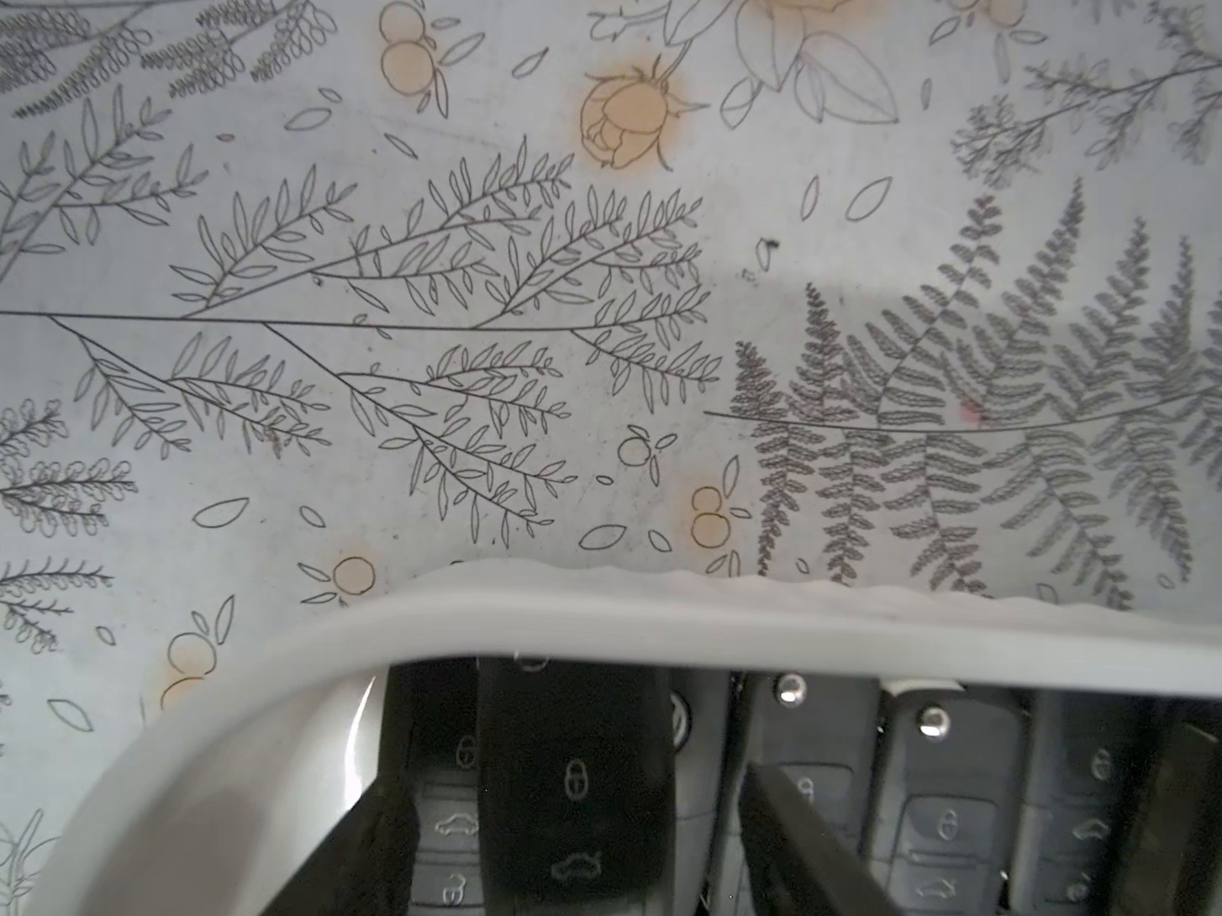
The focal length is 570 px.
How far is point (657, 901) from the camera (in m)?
0.095
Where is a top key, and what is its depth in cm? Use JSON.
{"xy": [573, 794], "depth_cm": 9.1}
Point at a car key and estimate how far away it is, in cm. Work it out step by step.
Location: (573, 740)
Edge pixels: (477, 815), (675, 815)
Size in pixels = 675 − 477 = 198 px
Real size ≈ 3.3 cm
Depth = focal length × real size ÷ size in pixels = 570 × 3.3 ÷ 198 = 9.5 cm
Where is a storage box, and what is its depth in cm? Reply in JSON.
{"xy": [712, 633], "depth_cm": 6.0}
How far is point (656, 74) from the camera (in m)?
0.119
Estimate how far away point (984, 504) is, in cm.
13.5
